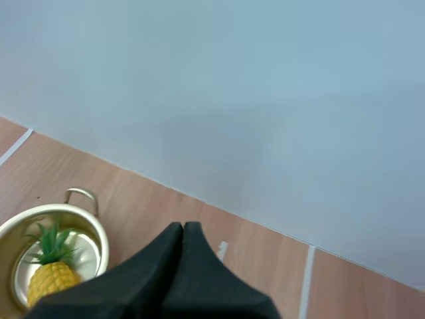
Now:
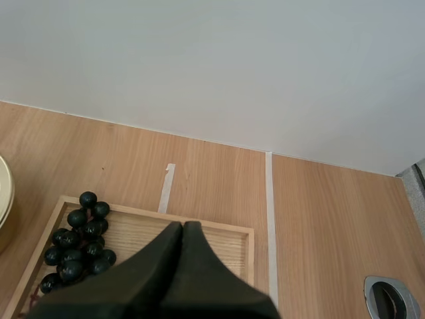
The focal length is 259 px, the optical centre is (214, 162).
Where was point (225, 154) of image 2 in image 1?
[272, 241]
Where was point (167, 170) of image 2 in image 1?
[220, 247]
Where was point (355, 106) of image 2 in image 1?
[404, 241]
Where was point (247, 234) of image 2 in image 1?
out of view
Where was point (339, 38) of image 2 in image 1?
[396, 199]
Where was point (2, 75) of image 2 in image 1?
[111, 148]
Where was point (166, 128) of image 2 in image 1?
[226, 207]
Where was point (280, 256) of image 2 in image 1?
out of view
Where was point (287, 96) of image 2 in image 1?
[339, 218]
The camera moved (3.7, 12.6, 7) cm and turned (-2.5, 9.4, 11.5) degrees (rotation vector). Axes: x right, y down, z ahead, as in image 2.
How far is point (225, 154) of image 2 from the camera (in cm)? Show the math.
Same point in image 1: (272, 241)
Lens distortion: small
Without the rotation = (272, 241) rotated by (2.5, -9.4, -11.5) degrees = (241, 218)
Disparity in y = 218 - 154 = 64 px
Pixels from centre = 218 - 162 = 56 px
Depth = (focal length * move down - pixels from centre * move ahead) / disparity = (259 * 12.6 - 56 * 7) / 64 = (3263.4 - 392) / 64 = 2871.4 / 64 = 44.9 cm
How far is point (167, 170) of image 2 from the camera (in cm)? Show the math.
Same point in image 1: (220, 247)
Lens distortion: small
Without the rotation = (220, 247) rotated by (2.5, -9.4, -11.5) degrees = (193, 236)
Disparity in y = 236 - 170 = 66 px
Pixels from centre = 236 - 162 = 74 px
Depth = (focal length * move down - pixels from centre * move ahead) / disparity = (259 * 12.6 - 74 * 7) / 66 = (3263.4 - 518) / 66 = 2745.4 / 66 = 41.6 cm
